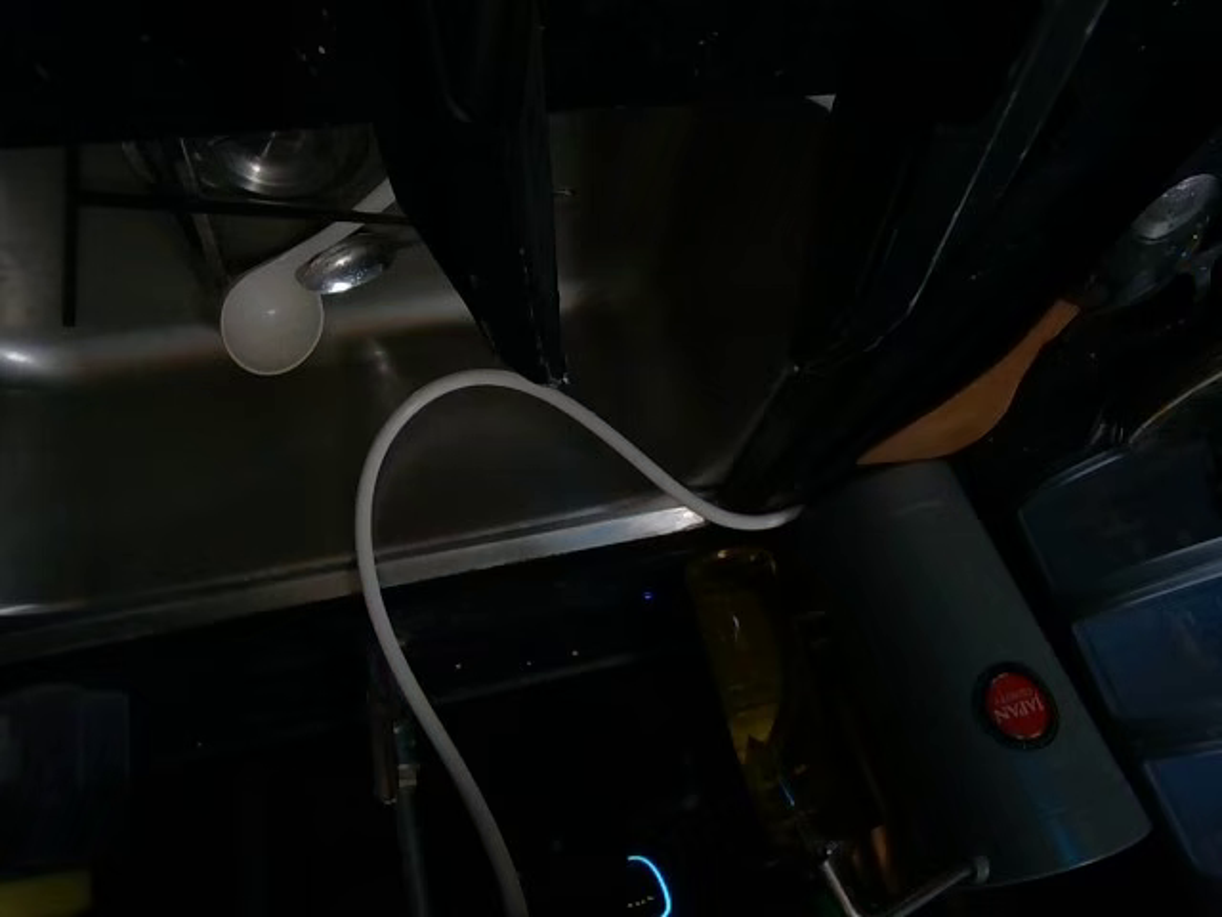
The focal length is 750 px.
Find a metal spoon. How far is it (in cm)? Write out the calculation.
Position in the image: (358, 258)
Endpoints: (304, 286), (400, 239)
Span in pixels = √((400 - 304)² + (286 - 239)²) = 107 px
Physical span ≈ 7.4 cm
Distance = focal length × physical span / span in pixels = 750 × 7.4 / 107 = 51.9 cm
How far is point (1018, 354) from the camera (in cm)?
35.5
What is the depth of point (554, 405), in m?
0.529
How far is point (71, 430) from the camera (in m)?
0.492
